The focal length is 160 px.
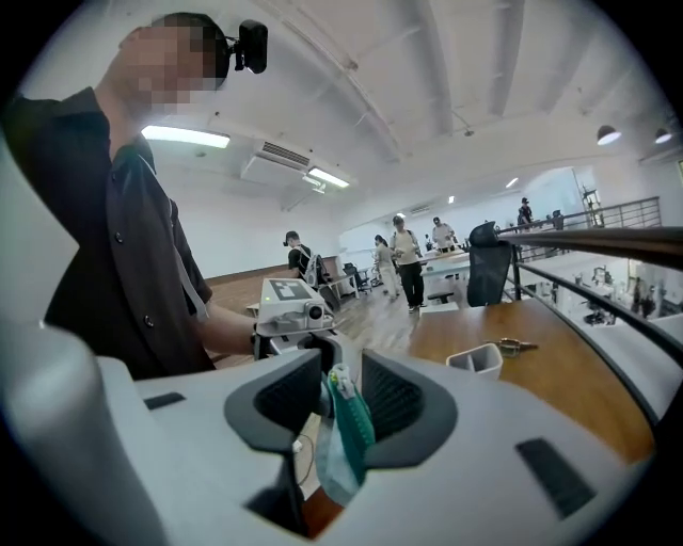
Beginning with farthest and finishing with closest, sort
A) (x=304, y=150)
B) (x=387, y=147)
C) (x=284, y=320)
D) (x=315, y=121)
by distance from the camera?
(x=387, y=147), (x=304, y=150), (x=315, y=121), (x=284, y=320)

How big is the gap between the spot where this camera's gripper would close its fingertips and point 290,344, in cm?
7.6

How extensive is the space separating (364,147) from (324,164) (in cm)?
92.6

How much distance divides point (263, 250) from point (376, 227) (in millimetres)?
3789

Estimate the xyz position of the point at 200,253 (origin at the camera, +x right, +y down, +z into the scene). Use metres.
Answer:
(-2.375, -0.256, 2.190)

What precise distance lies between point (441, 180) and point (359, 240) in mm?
3103

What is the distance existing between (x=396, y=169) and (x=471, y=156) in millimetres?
1854

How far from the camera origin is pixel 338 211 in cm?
484.6

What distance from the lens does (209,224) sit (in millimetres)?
2337

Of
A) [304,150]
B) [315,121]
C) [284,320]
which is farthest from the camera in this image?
[304,150]

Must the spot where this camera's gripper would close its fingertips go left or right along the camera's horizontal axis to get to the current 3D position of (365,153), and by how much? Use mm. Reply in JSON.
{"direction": "right", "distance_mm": 554}

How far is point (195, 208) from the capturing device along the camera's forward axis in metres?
2.124

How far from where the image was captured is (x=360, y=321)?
2.897m

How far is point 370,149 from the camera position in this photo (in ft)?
9.926

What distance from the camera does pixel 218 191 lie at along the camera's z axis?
2.438 metres

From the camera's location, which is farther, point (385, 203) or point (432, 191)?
point (385, 203)

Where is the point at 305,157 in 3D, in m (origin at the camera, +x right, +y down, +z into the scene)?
(-0.549, -1.735, 2.180)

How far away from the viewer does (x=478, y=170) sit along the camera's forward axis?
260.8cm

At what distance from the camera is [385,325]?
97.08 inches

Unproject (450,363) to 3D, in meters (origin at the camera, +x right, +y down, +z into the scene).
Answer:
(0.287, 0.248, 0.335)

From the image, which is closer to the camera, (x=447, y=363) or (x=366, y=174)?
(x=447, y=363)

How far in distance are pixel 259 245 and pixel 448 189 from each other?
4.431 meters

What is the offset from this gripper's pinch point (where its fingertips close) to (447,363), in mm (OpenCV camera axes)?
(275, 185, 219)

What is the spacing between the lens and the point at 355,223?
465.0cm

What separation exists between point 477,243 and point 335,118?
2742mm

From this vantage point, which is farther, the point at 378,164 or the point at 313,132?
the point at 378,164

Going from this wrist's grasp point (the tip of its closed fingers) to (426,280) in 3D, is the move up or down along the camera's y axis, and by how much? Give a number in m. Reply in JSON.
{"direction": "down", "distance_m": 0.105}
